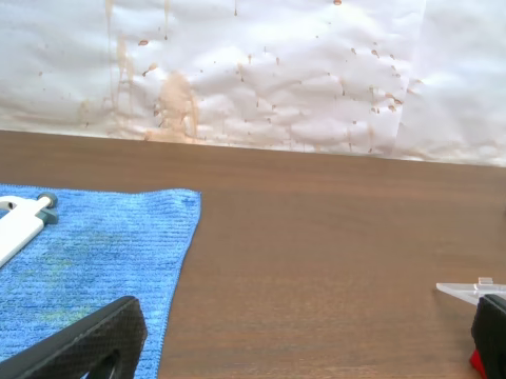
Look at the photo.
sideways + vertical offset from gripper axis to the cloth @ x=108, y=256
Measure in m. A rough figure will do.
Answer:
0.20 to the left, then 0.13 down
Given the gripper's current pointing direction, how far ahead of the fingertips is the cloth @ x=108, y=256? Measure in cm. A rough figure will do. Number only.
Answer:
19
